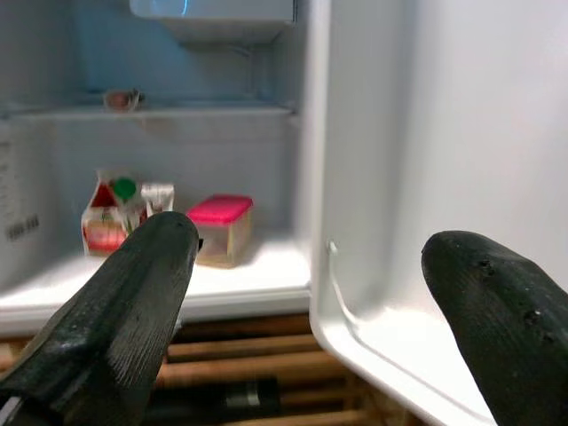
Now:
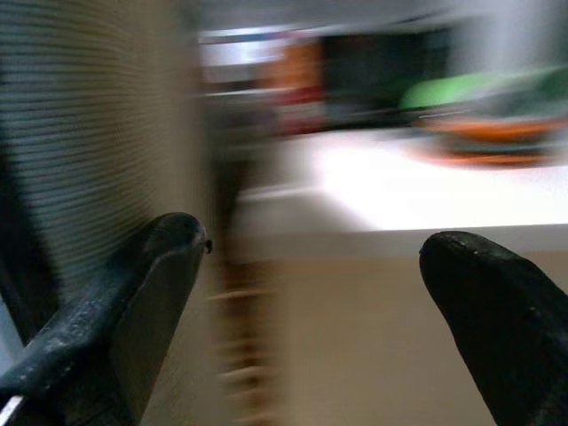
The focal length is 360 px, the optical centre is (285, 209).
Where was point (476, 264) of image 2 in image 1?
on the gripper
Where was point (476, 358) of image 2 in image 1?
on the gripper
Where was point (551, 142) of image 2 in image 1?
out of view
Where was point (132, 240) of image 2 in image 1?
on the gripper
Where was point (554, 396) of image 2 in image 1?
on the gripper
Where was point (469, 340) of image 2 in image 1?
on the gripper
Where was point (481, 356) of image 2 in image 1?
on the gripper
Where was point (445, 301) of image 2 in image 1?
on the gripper
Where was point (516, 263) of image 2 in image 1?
on the gripper
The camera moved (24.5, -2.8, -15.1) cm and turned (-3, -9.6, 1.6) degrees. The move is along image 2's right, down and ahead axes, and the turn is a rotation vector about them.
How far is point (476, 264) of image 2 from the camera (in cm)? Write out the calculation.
Same point in image 1: it moves with the camera, so can't triangulate
Depth by eye ≈ 7.8 cm
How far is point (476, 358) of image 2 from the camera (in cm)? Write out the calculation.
Same point in image 1: it moves with the camera, so can't triangulate
Depth by eye ≈ 7.7 cm
